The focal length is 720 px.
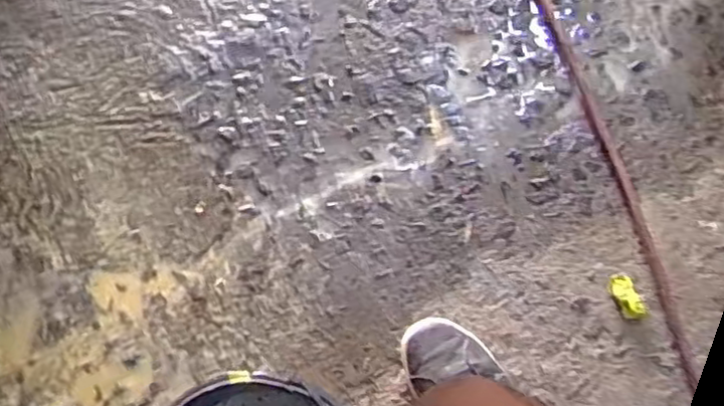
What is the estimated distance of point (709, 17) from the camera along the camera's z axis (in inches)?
44.07

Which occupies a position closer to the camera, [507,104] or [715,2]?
[507,104]

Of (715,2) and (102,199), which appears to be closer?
(102,199)

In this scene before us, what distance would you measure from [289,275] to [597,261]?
0.40 meters

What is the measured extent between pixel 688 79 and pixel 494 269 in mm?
425

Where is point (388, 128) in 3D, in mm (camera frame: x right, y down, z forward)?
(37, -104, 1000)

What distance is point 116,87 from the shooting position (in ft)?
3.34

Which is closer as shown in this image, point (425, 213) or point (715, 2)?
point (425, 213)

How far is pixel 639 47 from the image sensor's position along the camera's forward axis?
3.520 feet

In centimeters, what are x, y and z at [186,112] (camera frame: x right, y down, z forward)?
(-24.4, -12.7, 100.5)

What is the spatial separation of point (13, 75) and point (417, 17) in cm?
58.4

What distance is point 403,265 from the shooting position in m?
0.94

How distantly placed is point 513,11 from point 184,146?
515mm

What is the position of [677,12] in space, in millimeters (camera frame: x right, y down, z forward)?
(483, -292, 1106)

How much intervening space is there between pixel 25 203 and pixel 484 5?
70.3 cm

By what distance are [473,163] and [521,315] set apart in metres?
0.21

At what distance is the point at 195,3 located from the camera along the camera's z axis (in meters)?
1.06

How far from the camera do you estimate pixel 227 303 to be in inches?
36.50

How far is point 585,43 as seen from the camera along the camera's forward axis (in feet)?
3.45

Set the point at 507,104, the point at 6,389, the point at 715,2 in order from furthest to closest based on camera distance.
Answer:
the point at 715,2 → the point at 507,104 → the point at 6,389

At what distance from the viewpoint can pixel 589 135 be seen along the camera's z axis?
1.00 metres

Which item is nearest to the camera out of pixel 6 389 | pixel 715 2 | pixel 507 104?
pixel 6 389

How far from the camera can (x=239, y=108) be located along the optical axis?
3.305 feet
